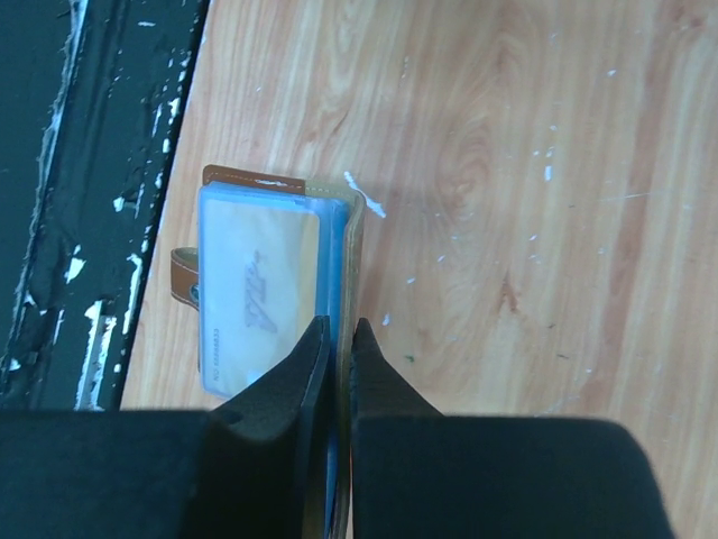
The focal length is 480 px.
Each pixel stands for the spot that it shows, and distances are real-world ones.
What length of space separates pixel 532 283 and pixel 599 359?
0.058 metres

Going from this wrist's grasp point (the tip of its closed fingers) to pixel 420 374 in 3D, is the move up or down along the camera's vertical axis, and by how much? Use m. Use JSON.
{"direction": "down", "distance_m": 0.041}

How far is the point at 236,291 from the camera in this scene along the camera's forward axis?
0.663 feet

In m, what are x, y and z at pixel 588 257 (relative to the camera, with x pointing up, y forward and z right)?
(0.007, 0.275, 0.132)

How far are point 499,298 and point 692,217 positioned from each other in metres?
0.123

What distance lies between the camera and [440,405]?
27.4 cm

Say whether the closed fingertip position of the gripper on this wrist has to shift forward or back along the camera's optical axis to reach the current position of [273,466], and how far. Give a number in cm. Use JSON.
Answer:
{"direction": "back", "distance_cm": 10.0}

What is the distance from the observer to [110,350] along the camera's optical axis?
273 millimetres

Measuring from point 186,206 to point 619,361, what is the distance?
26.3 centimetres

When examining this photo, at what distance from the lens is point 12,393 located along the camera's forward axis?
0.887ft

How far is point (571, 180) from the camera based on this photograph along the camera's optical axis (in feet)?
0.904

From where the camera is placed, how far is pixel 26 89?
0.888ft

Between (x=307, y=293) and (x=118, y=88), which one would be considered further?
(x=118, y=88)

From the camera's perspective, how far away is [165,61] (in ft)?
0.902

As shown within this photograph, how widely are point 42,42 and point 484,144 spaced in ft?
0.845

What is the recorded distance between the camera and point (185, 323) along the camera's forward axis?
0.273m

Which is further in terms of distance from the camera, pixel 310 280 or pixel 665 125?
pixel 665 125

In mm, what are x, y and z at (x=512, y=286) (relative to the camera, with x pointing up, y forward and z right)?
(-10, 275, 87)

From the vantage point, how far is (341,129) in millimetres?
275

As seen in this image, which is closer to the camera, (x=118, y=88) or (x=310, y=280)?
(x=310, y=280)

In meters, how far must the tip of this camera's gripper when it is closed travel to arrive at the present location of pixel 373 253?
0.129

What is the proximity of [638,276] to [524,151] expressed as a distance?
0.321ft

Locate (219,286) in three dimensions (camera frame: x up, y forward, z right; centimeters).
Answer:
(-0.7, 20.5, -5.9)

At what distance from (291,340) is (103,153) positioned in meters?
0.172

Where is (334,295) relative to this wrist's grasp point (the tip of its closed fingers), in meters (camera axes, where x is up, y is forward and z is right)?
(0.009, 0.027, -0.004)
